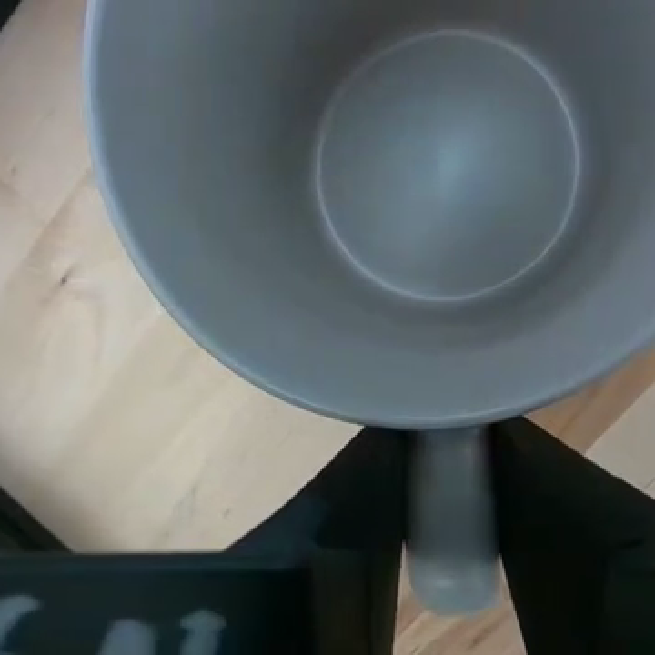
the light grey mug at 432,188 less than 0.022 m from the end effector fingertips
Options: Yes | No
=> No
